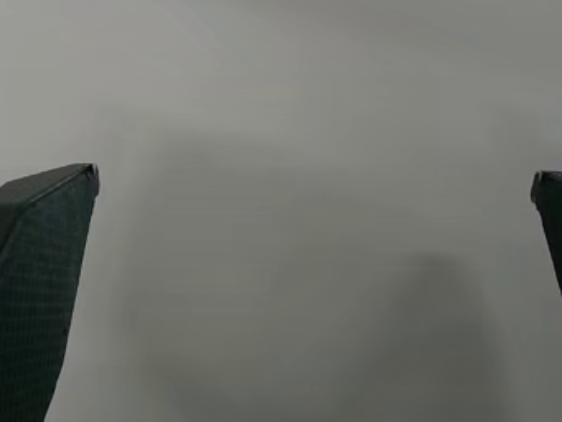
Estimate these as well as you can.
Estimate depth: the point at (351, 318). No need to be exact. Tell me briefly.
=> 110 millimeters, roughly.
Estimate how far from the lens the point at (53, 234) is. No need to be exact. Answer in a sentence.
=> The camera is 83 millimeters from the point at (53, 234).
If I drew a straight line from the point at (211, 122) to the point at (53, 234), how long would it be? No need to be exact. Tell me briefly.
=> Roughly 50 millimeters in a straight line.
